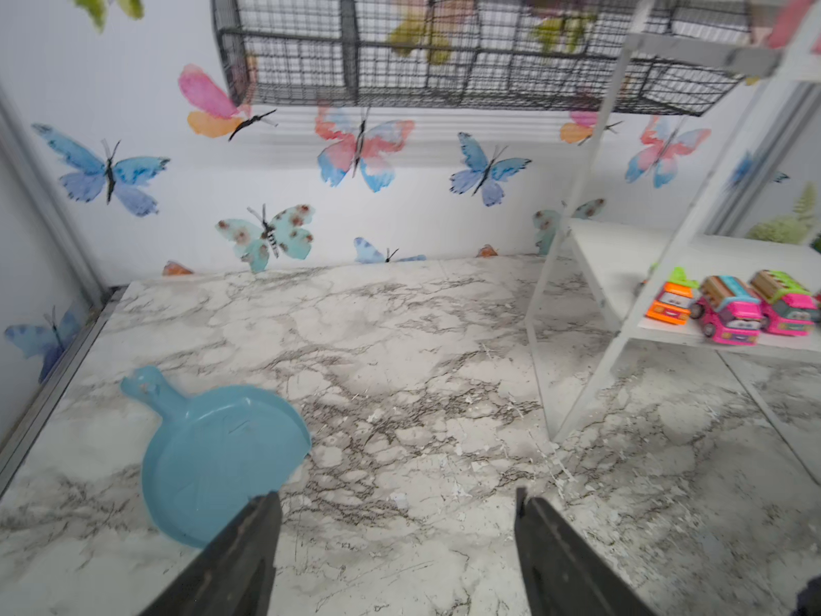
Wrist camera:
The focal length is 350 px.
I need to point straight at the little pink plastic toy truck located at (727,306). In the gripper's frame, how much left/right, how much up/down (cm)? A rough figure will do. 25 cm to the right, then 3 cm down
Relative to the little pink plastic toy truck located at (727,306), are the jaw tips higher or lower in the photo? lower
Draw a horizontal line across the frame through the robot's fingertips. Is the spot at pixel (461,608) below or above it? below
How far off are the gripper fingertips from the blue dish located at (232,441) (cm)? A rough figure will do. 32 cm
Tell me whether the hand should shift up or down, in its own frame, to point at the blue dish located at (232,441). down
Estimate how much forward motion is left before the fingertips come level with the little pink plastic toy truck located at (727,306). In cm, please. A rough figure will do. 17 cm
